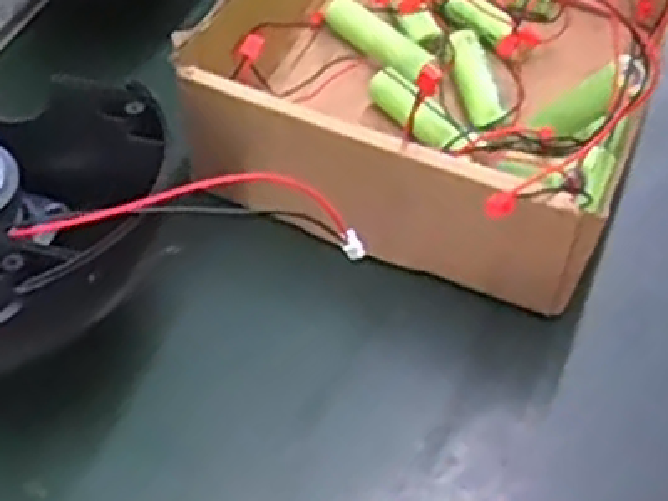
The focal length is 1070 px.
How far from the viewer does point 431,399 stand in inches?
12.72

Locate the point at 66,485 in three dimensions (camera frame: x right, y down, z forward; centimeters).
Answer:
(-7.5, 6.5, 30.2)

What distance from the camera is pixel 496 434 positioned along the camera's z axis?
316mm

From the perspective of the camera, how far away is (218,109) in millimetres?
323

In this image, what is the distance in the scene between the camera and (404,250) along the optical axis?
339mm

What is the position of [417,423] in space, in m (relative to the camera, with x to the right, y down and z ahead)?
(0.025, 0.051, 0.319)

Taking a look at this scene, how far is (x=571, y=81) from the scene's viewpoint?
417mm

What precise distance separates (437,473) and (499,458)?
0.061 ft

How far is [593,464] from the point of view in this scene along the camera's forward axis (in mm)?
313

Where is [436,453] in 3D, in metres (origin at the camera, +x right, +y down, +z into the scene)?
(0.030, 0.059, 0.313)

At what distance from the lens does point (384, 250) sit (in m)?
0.344

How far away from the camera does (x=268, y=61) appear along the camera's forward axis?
0.411 meters

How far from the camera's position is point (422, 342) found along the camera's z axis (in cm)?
33.2
